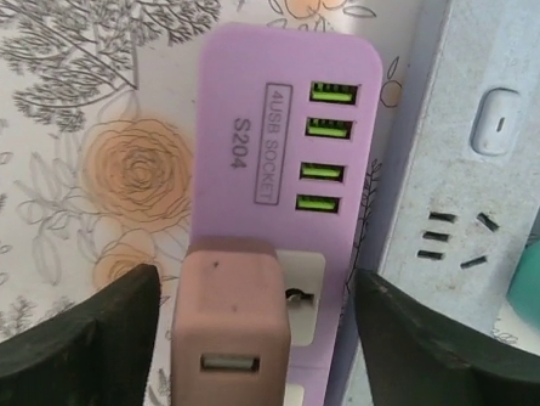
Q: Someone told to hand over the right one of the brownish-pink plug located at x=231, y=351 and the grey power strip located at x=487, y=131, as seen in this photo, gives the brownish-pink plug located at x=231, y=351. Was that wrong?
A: yes
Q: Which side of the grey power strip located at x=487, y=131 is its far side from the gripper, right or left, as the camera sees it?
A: right
